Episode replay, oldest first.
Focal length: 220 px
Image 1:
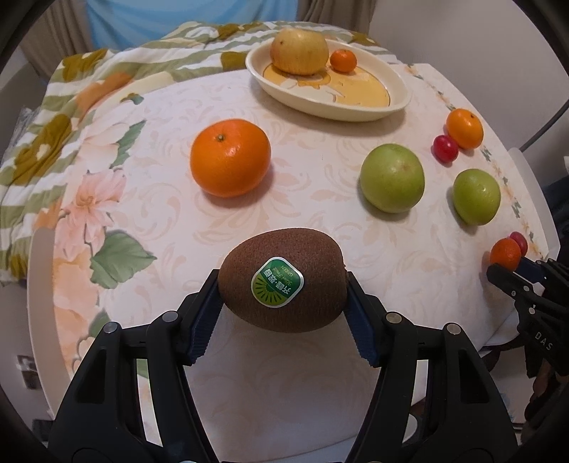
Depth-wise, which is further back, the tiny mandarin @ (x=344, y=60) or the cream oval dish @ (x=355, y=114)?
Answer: the tiny mandarin
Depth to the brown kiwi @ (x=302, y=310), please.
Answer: 83 mm
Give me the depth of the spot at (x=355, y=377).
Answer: 110 mm
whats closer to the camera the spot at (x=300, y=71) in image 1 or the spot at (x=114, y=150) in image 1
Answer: the spot at (x=114, y=150) in image 1
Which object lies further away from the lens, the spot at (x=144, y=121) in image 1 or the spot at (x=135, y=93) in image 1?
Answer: the spot at (x=135, y=93) in image 1
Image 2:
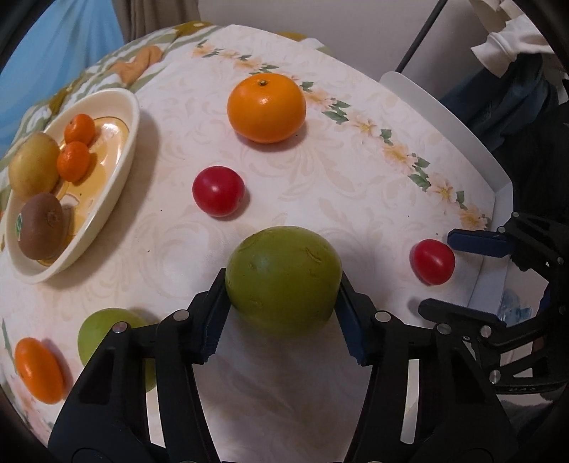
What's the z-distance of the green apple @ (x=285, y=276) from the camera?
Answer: 81 mm
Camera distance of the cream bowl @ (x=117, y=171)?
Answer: 107 mm
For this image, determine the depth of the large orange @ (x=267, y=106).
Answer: 131 mm
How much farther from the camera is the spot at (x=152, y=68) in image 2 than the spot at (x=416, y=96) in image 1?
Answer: 258 mm
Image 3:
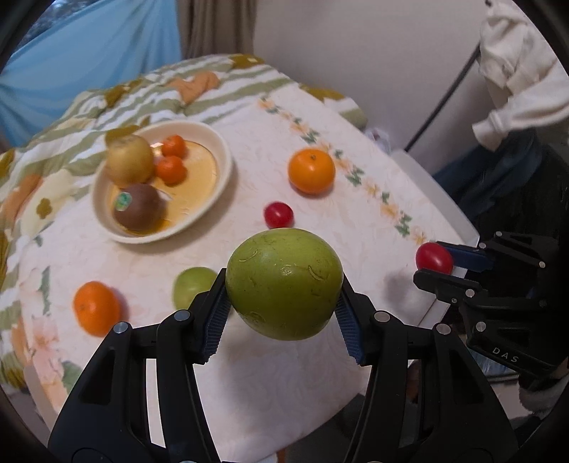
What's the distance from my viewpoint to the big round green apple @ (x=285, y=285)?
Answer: 78 mm
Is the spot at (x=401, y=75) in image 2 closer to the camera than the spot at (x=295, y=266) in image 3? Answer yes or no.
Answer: no
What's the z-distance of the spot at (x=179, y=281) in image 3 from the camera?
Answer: 164 mm
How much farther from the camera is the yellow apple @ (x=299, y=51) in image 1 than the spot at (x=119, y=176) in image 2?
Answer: 86 mm
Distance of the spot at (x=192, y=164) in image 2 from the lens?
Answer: 154 mm
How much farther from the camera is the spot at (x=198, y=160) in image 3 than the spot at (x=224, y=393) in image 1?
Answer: 179 mm
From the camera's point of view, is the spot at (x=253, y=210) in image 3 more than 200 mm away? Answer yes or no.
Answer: yes
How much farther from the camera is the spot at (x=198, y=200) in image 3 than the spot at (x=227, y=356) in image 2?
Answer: 142 mm
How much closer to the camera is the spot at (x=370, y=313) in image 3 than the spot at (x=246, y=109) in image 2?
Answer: 54 mm
